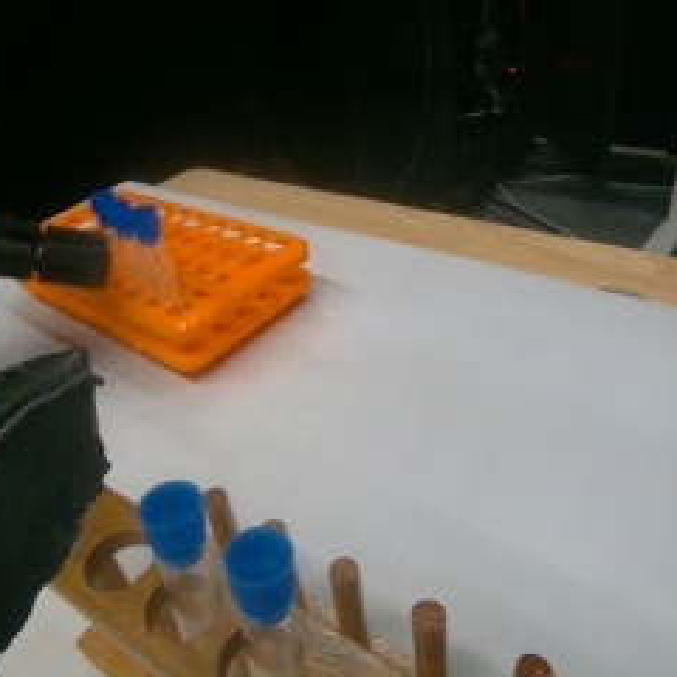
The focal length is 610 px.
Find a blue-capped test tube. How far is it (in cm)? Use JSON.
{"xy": [173, 520], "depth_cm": 15.1}
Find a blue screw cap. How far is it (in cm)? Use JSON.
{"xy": [260, 554], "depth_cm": 14.1}
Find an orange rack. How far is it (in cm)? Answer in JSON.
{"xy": [244, 277], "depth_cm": 40.1}
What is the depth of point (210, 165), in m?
1.678
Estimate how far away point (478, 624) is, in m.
0.246
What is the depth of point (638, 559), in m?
0.258
